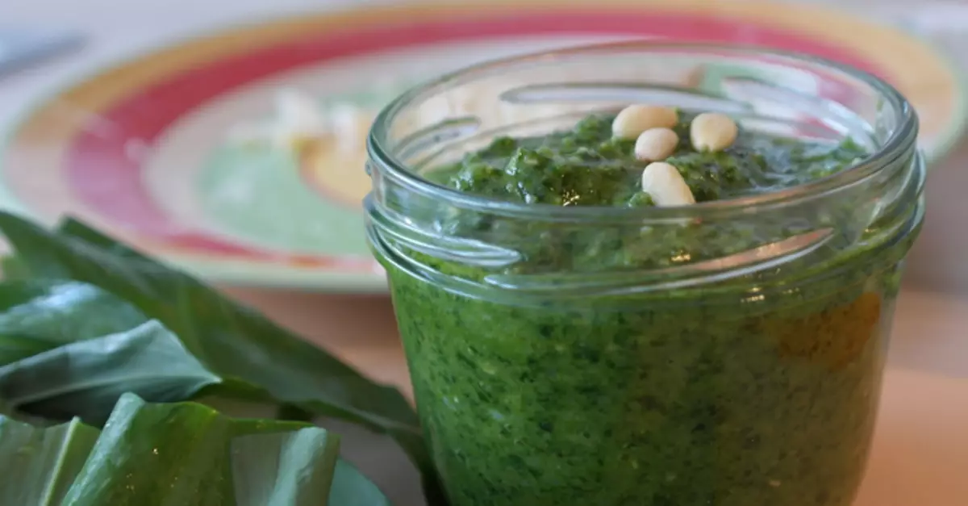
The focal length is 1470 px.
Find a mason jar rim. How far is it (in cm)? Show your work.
Position in the image: (677, 211)
Edges: (371, 149), (916, 130)
Size in pixels = sqrt((916 - 371)^2 + (149 - 130)^2) = 545 px
Real size: about 7.6 cm
Depth = focal length * real size / size in pixels = 1470 * 7.6 / 545 = 20.5 cm
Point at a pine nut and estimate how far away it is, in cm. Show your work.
Position in the image: (642, 120)
Edges: (611, 126), (678, 114)
Size in pixels = sqrt((678 - 611)^2 + (126 - 114)^2) = 68 px
Real size: about 1.1 cm
Depth = focal length * real size / size in pixels = 1470 * 1.1 / 68 = 23.8 cm
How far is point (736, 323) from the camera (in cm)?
20.1
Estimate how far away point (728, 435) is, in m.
0.209
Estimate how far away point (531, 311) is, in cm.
20.5
